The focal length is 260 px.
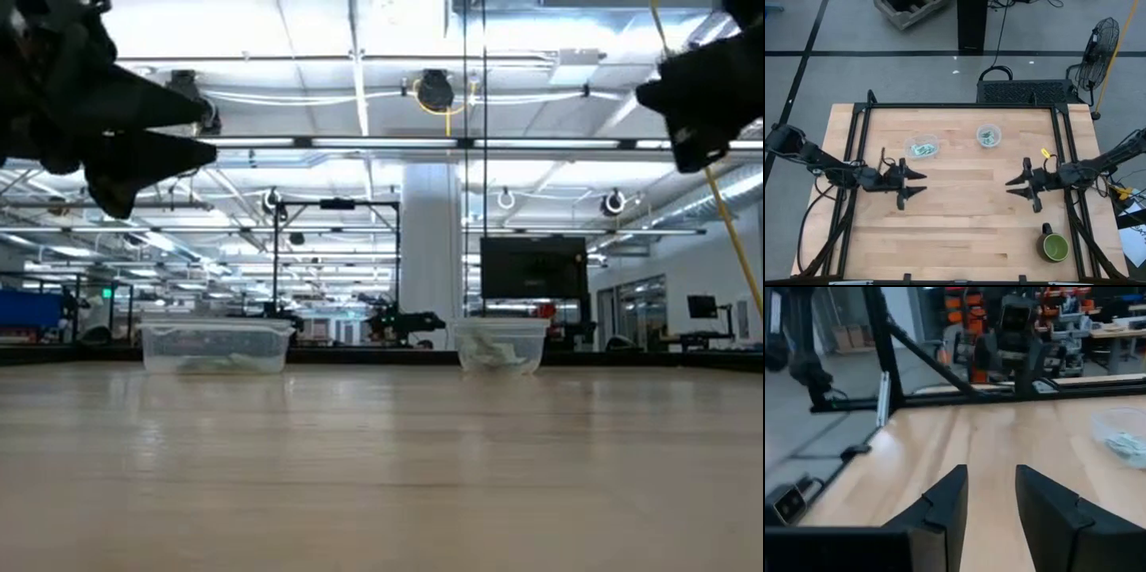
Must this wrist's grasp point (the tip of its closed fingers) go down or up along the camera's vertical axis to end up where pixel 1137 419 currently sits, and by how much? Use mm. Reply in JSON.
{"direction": "up", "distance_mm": 40}

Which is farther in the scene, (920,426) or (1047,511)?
(920,426)

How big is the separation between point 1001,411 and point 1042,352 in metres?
0.250

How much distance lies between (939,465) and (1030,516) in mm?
382

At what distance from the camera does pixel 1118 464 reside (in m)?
0.395

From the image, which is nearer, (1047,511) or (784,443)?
(1047,511)

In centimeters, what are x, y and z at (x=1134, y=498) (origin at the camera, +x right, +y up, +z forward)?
(23.9, -9.3, 32.9)

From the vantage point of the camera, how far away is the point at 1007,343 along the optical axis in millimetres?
421

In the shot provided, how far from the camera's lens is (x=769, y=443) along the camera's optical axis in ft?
9.083

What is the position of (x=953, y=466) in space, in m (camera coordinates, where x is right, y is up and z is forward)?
(-0.003, -0.065, 0.454)

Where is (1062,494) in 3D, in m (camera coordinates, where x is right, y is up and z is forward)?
(0.032, -0.019, 0.075)

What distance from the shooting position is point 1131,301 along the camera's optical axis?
3.703m

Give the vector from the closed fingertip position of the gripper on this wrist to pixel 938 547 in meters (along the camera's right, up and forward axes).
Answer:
(-0.018, -0.004, -0.058)

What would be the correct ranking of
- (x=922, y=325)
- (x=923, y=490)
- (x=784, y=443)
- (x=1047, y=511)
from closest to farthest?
(x=1047, y=511), (x=923, y=490), (x=784, y=443), (x=922, y=325)

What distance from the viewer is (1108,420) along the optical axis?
530mm

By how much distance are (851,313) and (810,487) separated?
18.165 ft

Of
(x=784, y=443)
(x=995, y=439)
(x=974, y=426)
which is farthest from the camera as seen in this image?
(x=784, y=443)

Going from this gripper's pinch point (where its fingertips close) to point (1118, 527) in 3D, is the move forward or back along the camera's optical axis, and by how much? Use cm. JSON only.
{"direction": "back", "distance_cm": 5.2}

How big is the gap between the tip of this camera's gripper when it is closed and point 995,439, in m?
0.417

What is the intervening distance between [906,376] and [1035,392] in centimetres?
336.5

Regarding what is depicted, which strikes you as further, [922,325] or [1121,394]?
[922,325]

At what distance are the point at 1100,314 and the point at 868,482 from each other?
159.88 inches

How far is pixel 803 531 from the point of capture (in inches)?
1.42

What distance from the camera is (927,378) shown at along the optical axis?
3.613 metres

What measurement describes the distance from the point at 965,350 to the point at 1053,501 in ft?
1.258

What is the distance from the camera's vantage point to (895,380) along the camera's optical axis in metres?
0.715

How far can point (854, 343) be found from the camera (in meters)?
5.208
